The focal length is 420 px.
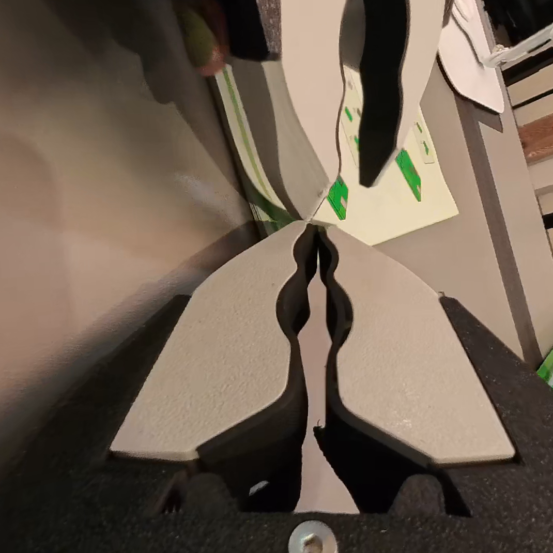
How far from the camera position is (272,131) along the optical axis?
107 mm

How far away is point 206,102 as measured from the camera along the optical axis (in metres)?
0.145

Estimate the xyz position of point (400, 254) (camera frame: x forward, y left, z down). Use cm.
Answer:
(21.2, -6.7, -1.3)

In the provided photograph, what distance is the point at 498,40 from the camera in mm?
1841

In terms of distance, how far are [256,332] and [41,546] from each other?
4.5 centimetres

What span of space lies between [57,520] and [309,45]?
0.100 meters

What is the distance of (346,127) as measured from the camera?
0.195 meters

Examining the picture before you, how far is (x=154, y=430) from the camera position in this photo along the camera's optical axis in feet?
0.230

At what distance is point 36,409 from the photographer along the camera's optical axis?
9.6cm

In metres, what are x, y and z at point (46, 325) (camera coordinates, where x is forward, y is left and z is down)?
(0.101, 0.050, 0.010)

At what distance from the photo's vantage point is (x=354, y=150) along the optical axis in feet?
0.654

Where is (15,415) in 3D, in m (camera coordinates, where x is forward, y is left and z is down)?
(0.094, 0.052, 0.028)

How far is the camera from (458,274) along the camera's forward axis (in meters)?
0.258

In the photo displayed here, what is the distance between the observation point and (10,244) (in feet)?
0.324
